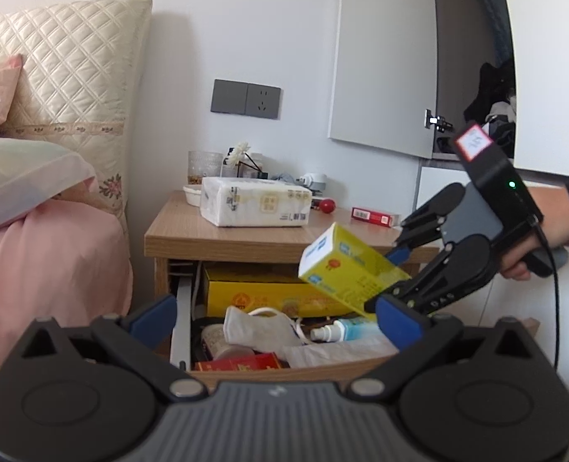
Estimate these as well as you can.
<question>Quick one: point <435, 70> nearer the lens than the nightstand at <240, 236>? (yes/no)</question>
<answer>no</answer>
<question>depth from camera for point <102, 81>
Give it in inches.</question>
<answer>19.8 in</answer>
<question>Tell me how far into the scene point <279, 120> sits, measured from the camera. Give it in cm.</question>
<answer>75.3 cm</answer>
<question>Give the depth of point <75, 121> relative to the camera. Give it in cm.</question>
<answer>49.6 cm</answer>
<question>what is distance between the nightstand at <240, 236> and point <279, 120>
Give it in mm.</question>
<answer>496 mm</answer>
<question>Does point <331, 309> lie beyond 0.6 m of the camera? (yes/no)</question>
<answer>no</answer>
